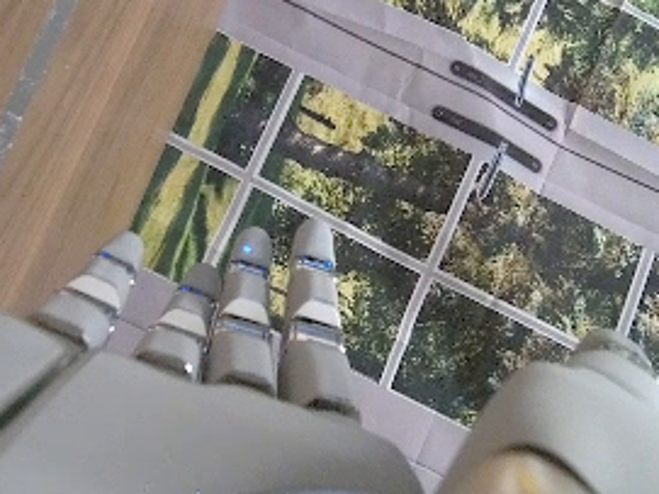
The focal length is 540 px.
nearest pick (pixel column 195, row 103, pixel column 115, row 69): pixel column 115, row 69
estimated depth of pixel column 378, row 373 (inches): 20.9
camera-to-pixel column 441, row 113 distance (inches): 21.9
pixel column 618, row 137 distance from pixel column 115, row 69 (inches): 19.4
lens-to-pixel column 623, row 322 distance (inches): 21.4
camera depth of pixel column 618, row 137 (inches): 22.4
